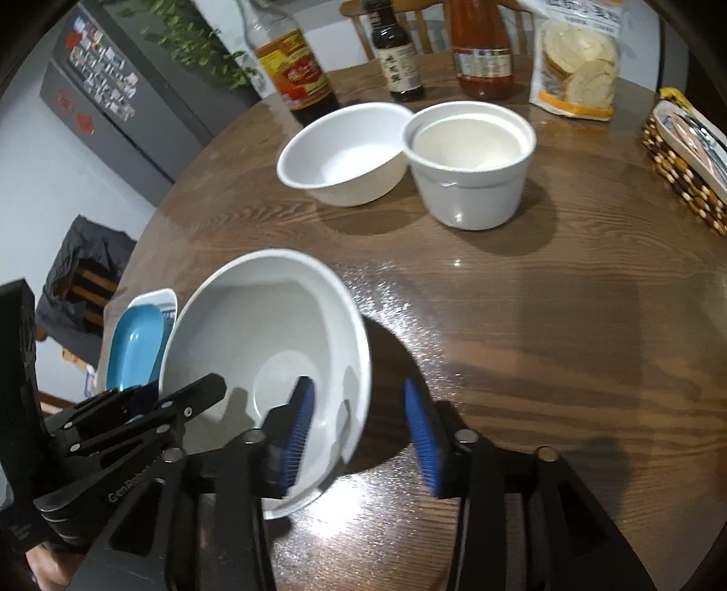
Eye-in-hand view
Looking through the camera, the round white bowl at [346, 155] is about 243 millimetres away.
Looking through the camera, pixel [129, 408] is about 124 millimetres away.
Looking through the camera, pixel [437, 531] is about 115 millimetres away.
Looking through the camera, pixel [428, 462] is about 77 millimetres away.
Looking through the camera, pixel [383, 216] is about 209 millimetres away.
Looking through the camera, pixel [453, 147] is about 175 millimetres away.
